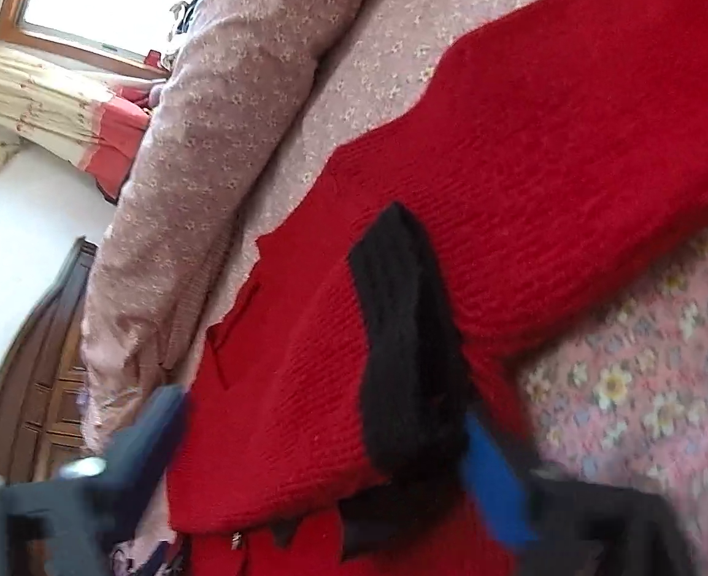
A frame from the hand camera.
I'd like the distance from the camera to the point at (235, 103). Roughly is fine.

~34 centimetres.

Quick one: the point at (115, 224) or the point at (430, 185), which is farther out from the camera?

The point at (115, 224).

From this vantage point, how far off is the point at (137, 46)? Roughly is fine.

~187 centimetres.

